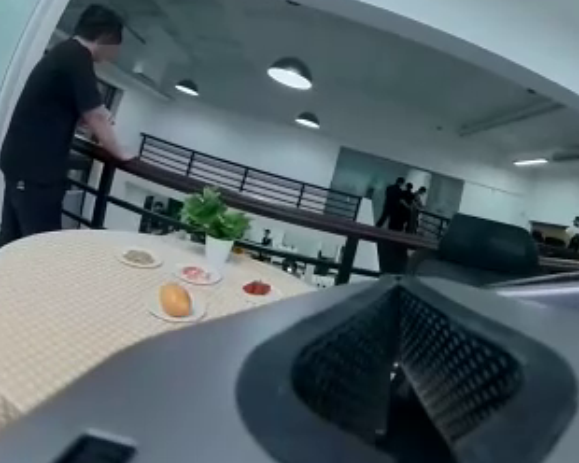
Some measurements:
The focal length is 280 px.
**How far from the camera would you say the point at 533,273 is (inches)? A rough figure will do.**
Approximately 30 inches.

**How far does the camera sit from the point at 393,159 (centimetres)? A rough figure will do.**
I'd say 618 centimetres.

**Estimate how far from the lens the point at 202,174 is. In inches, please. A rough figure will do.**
292 inches or so.

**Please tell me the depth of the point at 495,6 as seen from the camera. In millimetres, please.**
Close to 1006 millimetres.

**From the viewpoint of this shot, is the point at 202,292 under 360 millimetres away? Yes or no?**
No.

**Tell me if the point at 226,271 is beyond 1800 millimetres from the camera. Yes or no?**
No.

